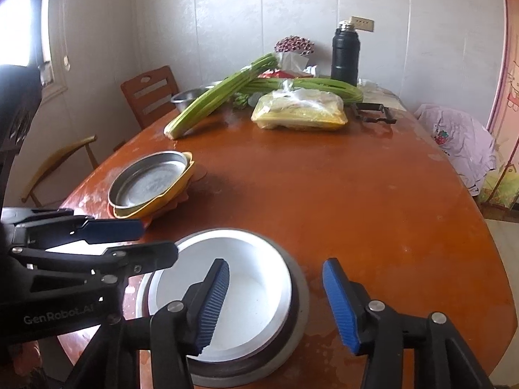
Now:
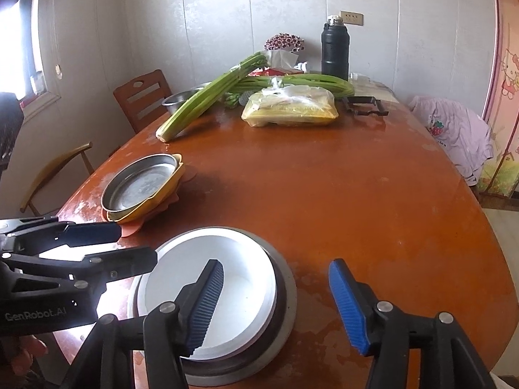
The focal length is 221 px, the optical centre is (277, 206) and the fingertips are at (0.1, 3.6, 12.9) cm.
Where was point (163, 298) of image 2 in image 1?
[171, 298]
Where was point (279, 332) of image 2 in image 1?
[291, 335]
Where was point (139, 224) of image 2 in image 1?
[148, 221]
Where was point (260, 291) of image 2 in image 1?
[275, 295]
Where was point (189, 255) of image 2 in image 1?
[198, 256]
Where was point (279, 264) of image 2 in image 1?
[291, 268]
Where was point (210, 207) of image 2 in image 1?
[220, 207]
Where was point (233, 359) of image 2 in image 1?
[246, 361]
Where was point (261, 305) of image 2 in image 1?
[276, 309]
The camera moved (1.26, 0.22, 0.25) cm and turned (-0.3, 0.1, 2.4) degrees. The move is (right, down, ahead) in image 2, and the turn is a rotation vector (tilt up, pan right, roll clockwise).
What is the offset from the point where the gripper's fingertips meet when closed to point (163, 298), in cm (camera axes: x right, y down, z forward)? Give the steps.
Same point in image 1: (171, 298)
Lens distortion: too large to triangulate
Depth: about 14.8 cm
Right of the camera: about -9.1 cm
Down from the camera: about 7.4 cm
Offset = (right, down, depth) - fingertips = (-9.1, 7.4, 14.8) - (0.1, 3.6, 12.9) = (-9.2, 3.8, 1.9) cm
Would the fingertips close on that exact spot? no
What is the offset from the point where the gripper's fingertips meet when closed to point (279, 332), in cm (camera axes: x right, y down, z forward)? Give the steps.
Same point in image 1: (291, 335)
Lens distortion: too large to triangulate
Depth: about 13.3 cm
Right of the camera: about 0.1 cm
Down from the camera: about 8.6 cm
Offset = (right, down, depth) - fingertips = (0.1, 8.6, 13.3) - (0.1, 3.6, 12.9) = (0.0, 5.0, 0.4) cm
Would the fingertips close on that exact spot? no
